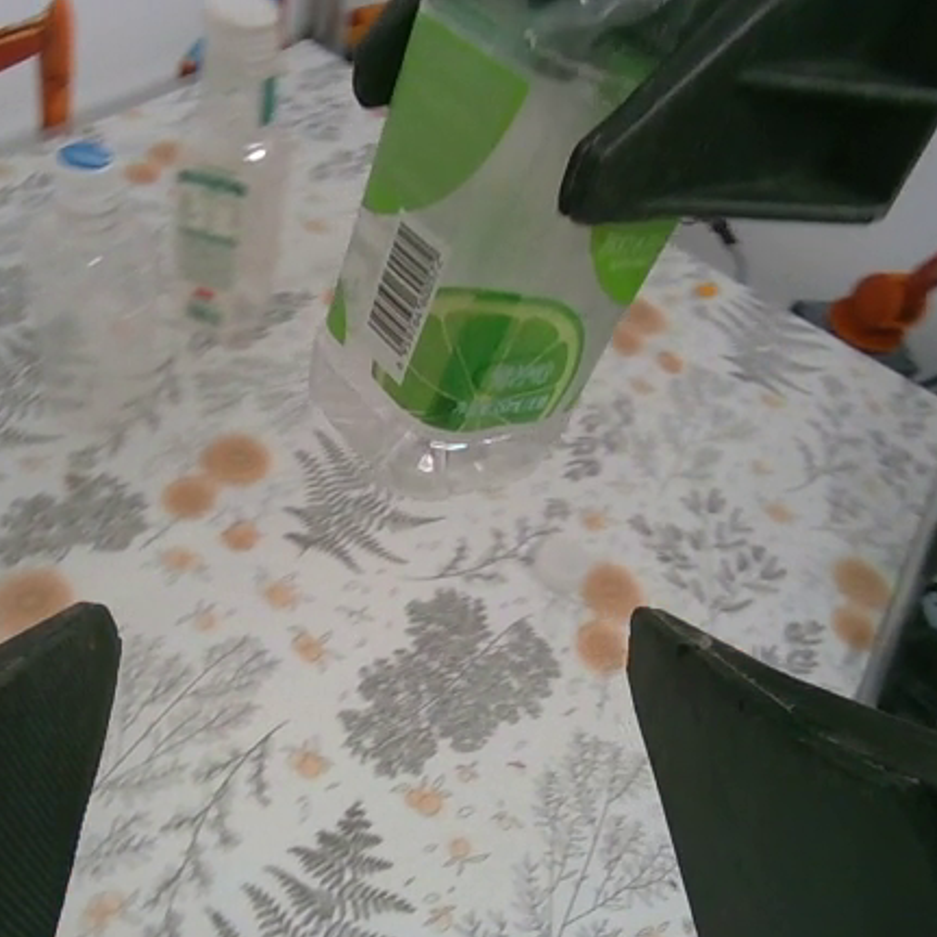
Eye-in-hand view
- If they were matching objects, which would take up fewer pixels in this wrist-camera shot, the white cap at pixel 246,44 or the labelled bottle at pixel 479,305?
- The white cap
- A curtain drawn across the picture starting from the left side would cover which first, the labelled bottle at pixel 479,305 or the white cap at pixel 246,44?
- The white cap
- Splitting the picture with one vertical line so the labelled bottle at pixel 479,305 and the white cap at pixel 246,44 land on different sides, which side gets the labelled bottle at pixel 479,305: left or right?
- Right
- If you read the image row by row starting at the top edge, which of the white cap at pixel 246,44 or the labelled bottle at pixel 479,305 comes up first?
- The white cap
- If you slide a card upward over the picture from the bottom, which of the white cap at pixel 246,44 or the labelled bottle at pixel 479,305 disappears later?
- The white cap
